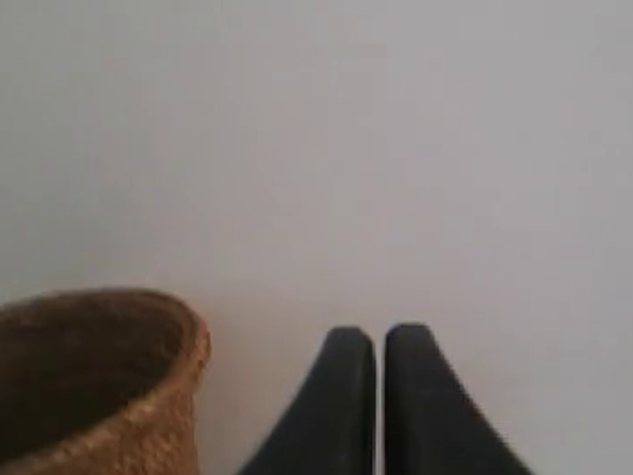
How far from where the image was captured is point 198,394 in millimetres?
673

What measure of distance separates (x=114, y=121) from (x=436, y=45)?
22.3cm

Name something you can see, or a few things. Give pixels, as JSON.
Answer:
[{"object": "wicker basket", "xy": [9, 447]}]

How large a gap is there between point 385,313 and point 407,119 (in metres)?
0.142

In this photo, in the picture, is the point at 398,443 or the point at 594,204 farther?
the point at 594,204

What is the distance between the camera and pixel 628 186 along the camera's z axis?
588 mm

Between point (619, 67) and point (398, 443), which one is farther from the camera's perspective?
point (619, 67)

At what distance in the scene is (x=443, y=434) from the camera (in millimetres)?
88

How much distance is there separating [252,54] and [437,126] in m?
0.133

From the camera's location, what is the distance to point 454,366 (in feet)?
2.116

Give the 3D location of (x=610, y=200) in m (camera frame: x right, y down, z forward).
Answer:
(0.200, -0.025, 0.592)

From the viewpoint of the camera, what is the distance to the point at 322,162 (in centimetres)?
60.3

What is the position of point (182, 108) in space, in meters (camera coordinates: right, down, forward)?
(-0.090, -0.087, 0.601)

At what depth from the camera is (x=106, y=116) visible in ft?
1.993

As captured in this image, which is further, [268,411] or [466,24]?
[268,411]

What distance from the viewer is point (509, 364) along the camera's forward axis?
0.640 metres

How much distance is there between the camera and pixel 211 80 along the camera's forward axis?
1.943ft

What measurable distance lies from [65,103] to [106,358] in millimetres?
183
